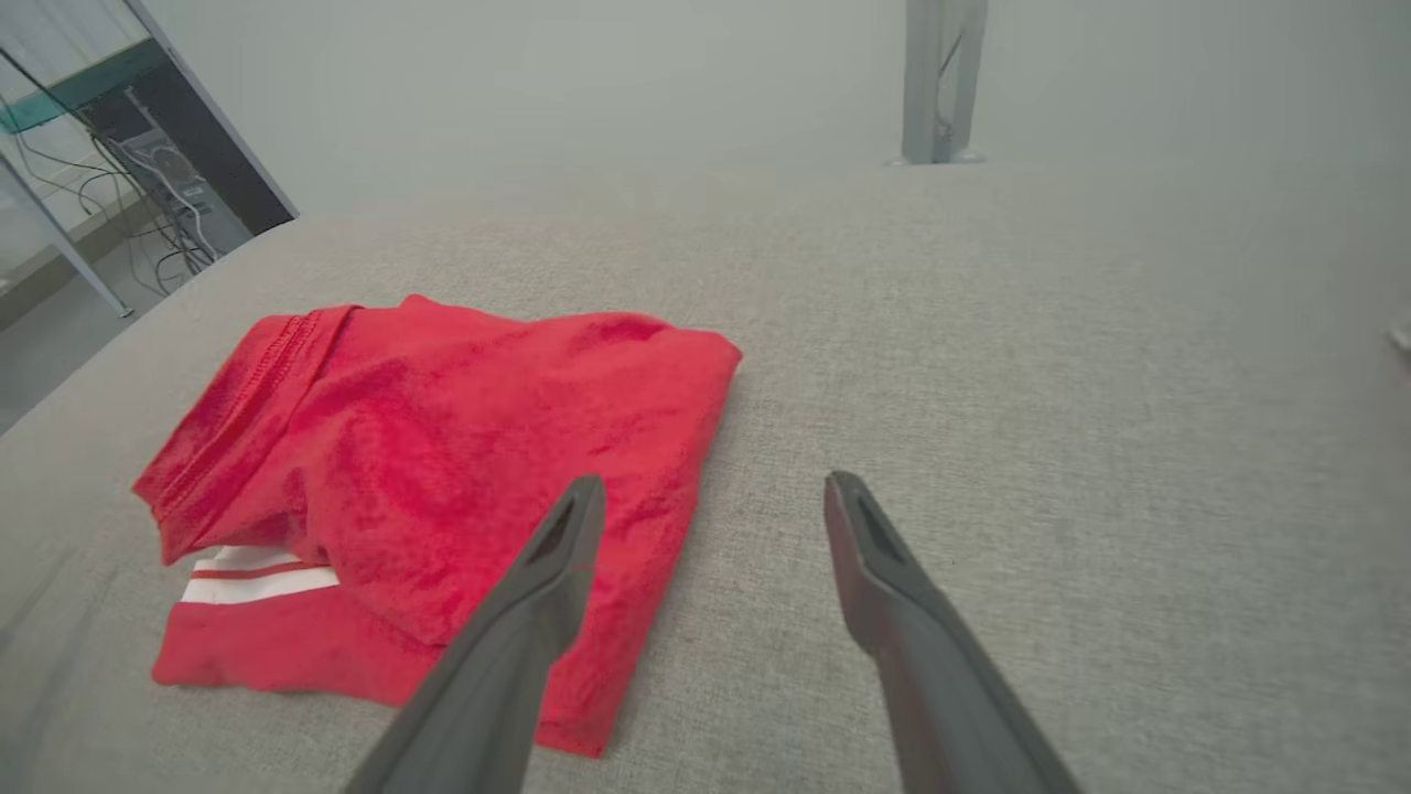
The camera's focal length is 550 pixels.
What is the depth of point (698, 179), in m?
0.389
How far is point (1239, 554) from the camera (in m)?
0.150
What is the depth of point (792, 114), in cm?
60.0
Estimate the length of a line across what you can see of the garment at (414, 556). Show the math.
Actual span ≈ 15.9 cm
Edge pixels: (389, 704), (457, 307)
Span in pixels = sqrt((457 - 389)^2 + (704 - 307)^2) = 403 px
